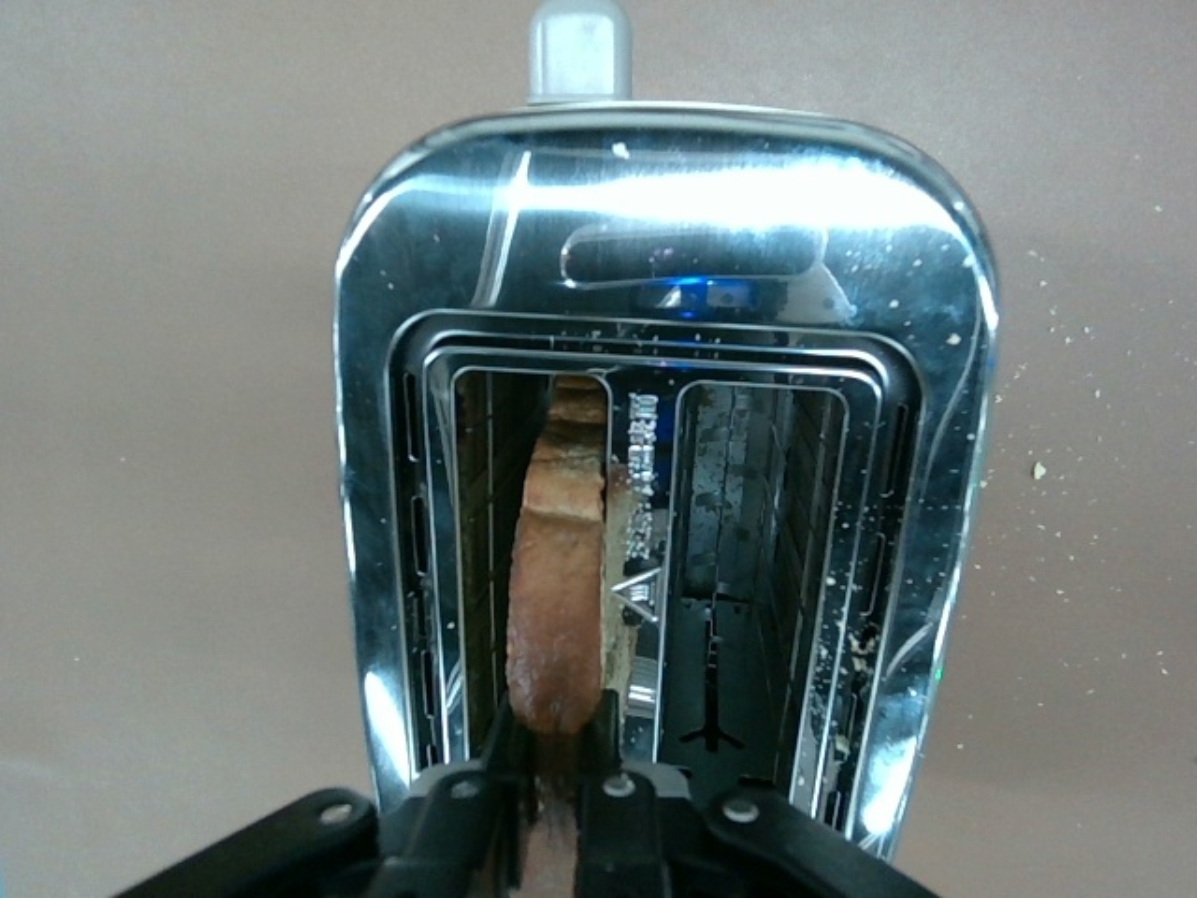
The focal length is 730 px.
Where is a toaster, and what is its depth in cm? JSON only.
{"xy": [767, 279], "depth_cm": 14.8}
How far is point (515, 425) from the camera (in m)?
0.197
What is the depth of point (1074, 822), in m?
0.394
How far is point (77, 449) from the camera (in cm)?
39.8
